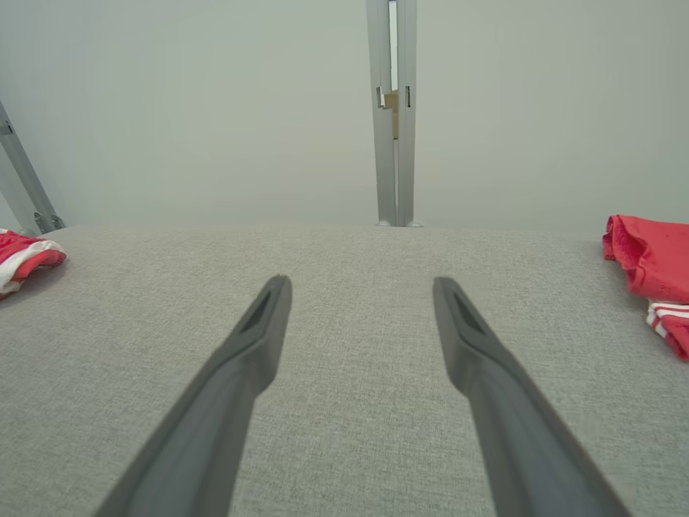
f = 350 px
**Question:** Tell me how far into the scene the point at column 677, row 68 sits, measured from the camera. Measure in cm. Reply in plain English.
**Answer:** The z-distance from the camera to the point at column 677, row 68 is 51.3 cm.

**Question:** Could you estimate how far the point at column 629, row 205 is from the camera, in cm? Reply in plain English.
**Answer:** The point at column 629, row 205 appears at a camera distance of 62.9 cm.

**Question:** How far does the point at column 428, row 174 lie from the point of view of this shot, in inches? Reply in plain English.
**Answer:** The point at column 428, row 174 sits 27.4 in from the camera.

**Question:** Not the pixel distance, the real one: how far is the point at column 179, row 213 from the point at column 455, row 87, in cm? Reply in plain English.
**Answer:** The 3D distance between the point at column 179, row 213 and the point at column 455, row 87 comes to 70.2 cm.

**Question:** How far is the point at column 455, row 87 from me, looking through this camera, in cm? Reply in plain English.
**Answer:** Seen from the camera, the point at column 455, row 87 lies at a depth of 60.6 cm.

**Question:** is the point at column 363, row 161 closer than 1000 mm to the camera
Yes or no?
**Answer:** Yes.

